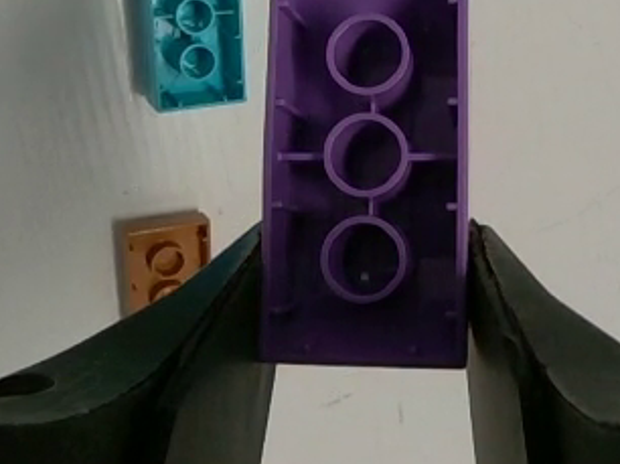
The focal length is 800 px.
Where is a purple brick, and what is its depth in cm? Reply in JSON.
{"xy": [367, 98], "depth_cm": 12.2}
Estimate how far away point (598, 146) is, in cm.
41.2
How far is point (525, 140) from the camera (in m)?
0.386
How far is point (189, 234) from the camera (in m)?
0.304
